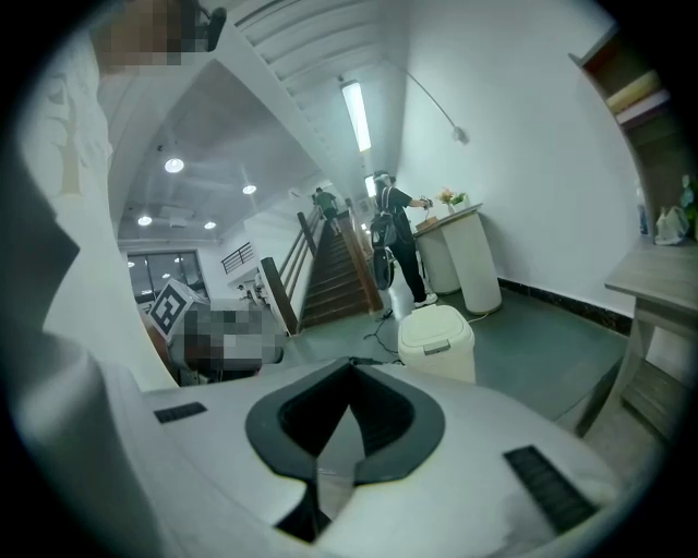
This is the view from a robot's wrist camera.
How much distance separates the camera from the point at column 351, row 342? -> 1.56 metres
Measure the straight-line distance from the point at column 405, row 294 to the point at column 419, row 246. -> 0.85 metres
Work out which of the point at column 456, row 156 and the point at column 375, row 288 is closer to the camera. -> the point at column 456, row 156
